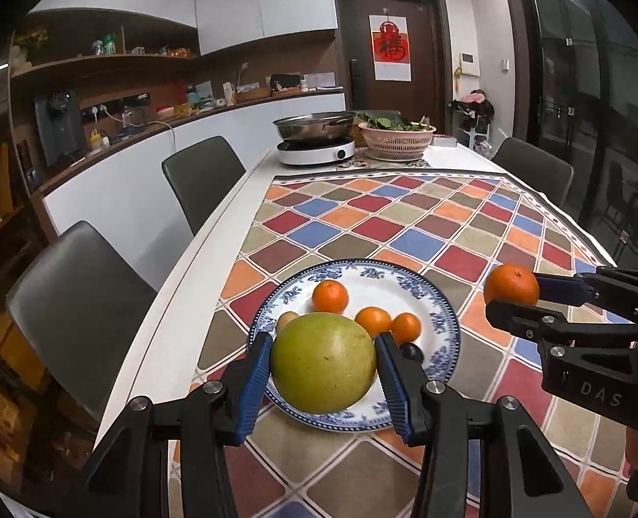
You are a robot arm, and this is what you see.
Prompt: What depth does the camera see the surface at (276, 158) at in centimetres? No need to be exact.
Response: 90

Prompt: I'd like to know which is nearer the camera: the surface at (187, 83) or the surface at (191, 144).
Response: surface at (191, 144)

Prompt: quick check: the surface at (153, 135) or the surface at (337, 327) closer to cam?
Response: surface at (337, 327)

Prompt: Depth reading at the surface at (292, 137) in centimetres? No need to be exact.
Response: 73

Prompt: How far is the surface at (438, 73) from where the picture was taken in centimetres? No need to be exact.
Response: 174

